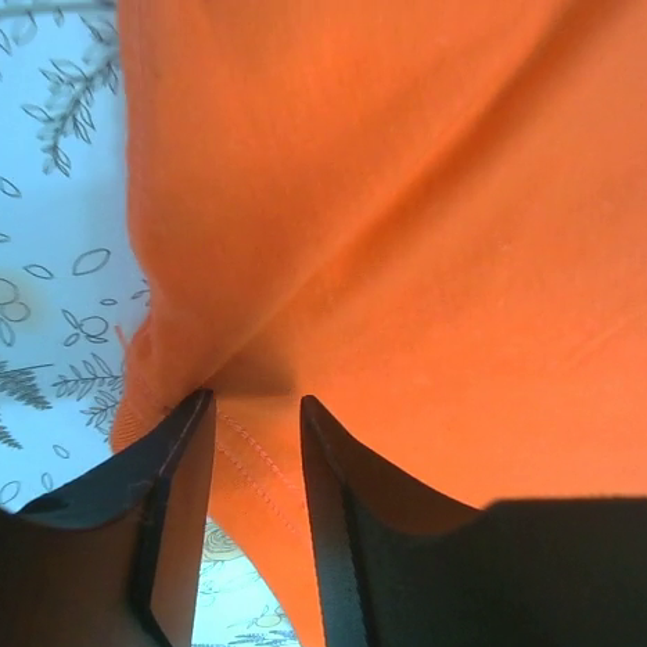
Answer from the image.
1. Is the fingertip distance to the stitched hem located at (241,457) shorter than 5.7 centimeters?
yes
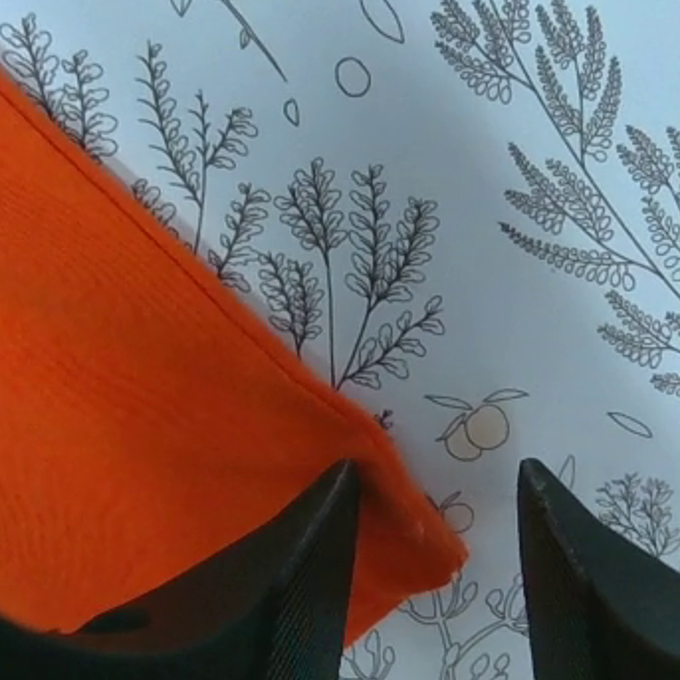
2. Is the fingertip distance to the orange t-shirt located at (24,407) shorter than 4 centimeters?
no
